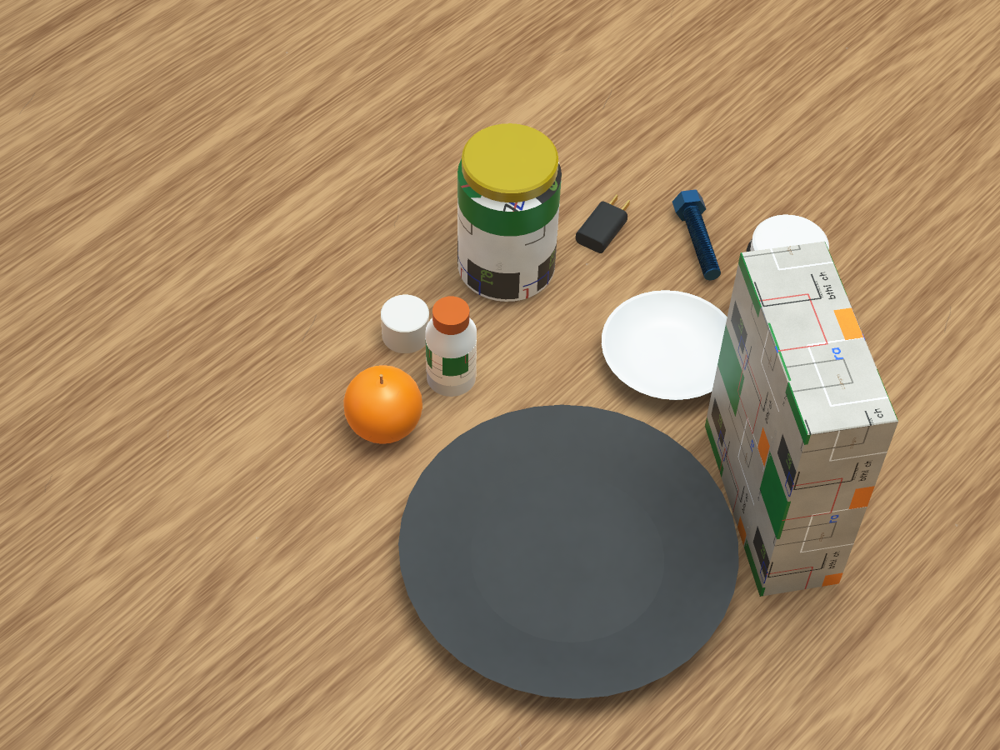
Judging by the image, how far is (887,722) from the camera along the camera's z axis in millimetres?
1244

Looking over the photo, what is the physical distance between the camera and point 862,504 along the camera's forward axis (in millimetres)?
1219

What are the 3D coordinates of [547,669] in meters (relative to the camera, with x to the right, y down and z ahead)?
(0.035, 0.220, 1.249)

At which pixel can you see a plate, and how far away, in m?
(568,552), 1.322 m

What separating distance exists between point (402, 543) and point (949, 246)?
1.936ft

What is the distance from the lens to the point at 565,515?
1.342 meters

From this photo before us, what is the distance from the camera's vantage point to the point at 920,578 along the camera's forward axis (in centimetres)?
131.8

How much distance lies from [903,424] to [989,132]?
0.371 meters

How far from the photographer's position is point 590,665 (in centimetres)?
125.5

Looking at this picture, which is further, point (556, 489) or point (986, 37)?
point (986, 37)

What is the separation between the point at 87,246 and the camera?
150.7 cm

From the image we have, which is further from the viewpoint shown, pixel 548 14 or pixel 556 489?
pixel 548 14

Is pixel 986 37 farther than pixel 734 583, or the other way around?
pixel 986 37

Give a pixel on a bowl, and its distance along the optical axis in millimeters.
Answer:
(665, 343), 1448 millimeters

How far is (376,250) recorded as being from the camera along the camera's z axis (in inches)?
59.48

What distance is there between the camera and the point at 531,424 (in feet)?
4.516

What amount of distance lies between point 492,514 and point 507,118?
451 millimetres

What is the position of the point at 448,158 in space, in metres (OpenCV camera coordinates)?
(-0.048, -0.204, 1.581)

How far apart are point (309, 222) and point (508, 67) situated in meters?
0.277
